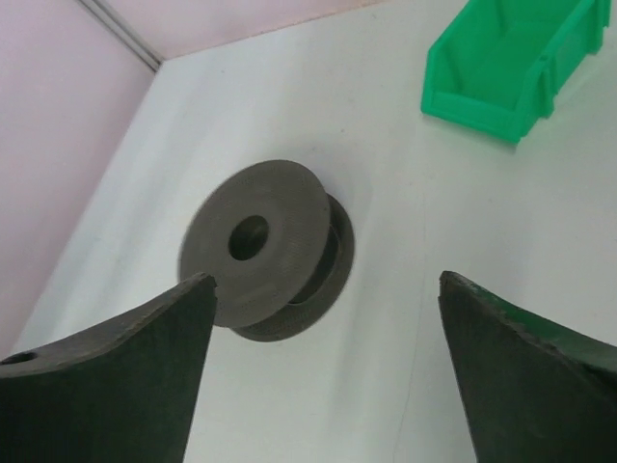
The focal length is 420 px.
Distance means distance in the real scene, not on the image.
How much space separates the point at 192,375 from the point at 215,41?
857 mm

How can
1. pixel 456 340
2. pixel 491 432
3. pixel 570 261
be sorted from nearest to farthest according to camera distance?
pixel 491 432 → pixel 456 340 → pixel 570 261

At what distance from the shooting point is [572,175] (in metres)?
0.373

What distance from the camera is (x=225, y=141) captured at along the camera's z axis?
0.675 m

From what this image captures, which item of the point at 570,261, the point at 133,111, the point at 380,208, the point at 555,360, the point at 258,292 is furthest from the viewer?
the point at 133,111

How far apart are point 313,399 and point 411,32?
49.2cm

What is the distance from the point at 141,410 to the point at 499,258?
0.354 m

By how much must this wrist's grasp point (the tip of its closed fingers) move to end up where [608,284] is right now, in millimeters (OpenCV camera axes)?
(236, 25, 172)

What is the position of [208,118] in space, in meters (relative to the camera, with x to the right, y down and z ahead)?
(-0.172, -0.196, 0.728)

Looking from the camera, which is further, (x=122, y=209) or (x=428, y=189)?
(x=122, y=209)

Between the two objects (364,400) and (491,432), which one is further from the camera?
(364,400)

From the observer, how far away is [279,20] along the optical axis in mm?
746

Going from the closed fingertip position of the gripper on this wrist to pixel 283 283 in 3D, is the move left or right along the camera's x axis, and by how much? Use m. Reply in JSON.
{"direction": "left", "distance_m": 0.030}

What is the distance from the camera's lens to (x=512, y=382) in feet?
0.295

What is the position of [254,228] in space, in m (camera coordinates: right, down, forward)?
(-0.060, -0.004, 0.476)

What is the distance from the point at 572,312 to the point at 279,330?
27.7 cm

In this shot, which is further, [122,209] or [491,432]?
[122,209]

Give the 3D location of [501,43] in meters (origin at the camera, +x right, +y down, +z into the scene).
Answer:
(0.228, -0.221, 0.475)

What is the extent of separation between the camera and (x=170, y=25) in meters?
0.847

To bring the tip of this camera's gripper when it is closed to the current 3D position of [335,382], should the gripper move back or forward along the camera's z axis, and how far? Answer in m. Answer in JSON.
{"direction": "forward", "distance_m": 0.253}

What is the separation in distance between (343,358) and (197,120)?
520 mm

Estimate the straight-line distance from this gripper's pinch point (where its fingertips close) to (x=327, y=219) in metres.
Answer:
0.263

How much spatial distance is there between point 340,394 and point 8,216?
0.683 metres

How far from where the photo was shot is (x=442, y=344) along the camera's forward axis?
366 mm

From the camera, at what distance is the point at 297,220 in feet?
1.406

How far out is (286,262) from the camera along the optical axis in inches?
16.22

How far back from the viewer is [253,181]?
0.488 m
